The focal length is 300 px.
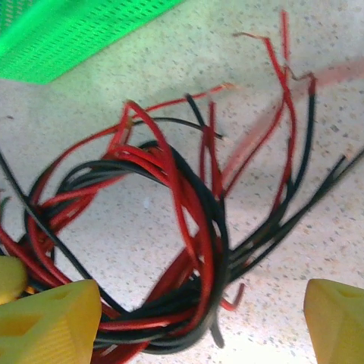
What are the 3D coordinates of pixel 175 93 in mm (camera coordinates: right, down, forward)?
(-5, -78, 264)

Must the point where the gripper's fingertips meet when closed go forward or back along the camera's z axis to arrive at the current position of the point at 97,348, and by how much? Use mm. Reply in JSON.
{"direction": "forward", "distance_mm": 24}

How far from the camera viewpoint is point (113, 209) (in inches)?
11.85

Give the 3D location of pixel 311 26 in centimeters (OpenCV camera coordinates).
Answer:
(8.6, -10.3, 19.2)

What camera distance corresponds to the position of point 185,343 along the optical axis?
112 millimetres

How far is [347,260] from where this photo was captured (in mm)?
163

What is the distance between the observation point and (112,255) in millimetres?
294

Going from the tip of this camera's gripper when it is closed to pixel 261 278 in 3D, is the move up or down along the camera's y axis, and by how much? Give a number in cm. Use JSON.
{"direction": "down", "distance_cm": 2.9}

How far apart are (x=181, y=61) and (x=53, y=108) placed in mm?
221

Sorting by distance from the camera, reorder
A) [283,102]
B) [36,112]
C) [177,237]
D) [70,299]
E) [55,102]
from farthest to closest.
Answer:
[36,112]
[55,102]
[177,237]
[283,102]
[70,299]

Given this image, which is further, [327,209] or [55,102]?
[55,102]

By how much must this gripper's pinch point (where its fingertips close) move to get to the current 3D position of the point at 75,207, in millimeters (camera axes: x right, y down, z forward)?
(-59, -23, 56)

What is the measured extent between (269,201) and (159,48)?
0.602ft

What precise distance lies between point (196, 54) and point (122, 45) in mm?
108

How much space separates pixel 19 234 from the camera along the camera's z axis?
0.426 metres

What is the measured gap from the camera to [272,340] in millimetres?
185

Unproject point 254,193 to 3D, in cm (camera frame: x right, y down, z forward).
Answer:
(5.1, 0.8, 20.5)

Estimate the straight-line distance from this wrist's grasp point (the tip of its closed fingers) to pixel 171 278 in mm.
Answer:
35

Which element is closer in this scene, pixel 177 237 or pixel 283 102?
pixel 283 102

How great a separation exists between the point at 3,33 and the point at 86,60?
11.0cm

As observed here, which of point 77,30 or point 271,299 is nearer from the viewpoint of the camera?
point 271,299

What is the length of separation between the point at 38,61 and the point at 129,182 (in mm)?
175

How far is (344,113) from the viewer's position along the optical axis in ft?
0.568

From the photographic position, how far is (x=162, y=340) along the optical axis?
11.4 centimetres

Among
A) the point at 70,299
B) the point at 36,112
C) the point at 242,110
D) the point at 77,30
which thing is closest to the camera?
the point at 70,299

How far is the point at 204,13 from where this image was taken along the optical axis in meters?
0.253

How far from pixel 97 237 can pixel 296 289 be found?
207 millimetres
